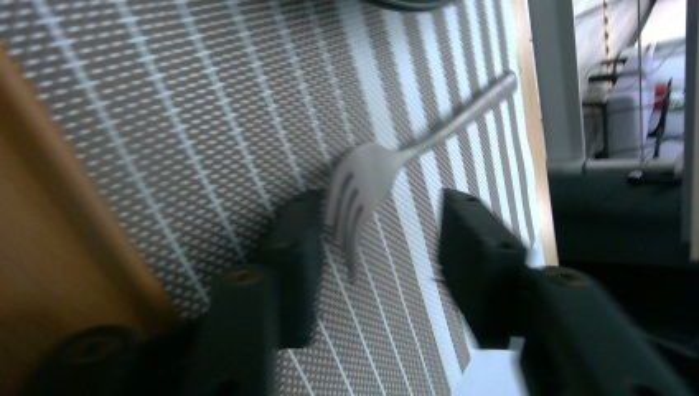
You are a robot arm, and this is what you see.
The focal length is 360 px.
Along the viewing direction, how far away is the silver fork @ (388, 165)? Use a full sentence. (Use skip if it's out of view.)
The distance from the camera to the silver fork @ (388, 165) comes out to 126 millimetres.
